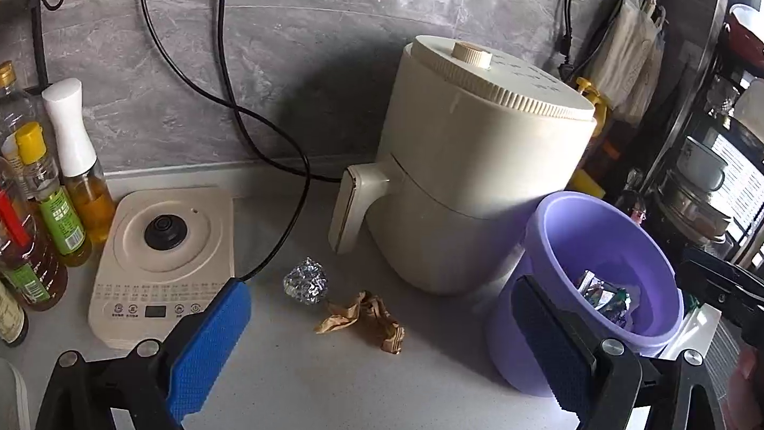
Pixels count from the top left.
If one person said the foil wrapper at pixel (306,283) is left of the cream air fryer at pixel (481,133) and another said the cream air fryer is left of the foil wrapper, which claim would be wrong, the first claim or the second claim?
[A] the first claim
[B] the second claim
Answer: B
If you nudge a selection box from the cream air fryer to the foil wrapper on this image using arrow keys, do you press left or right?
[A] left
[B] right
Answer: A
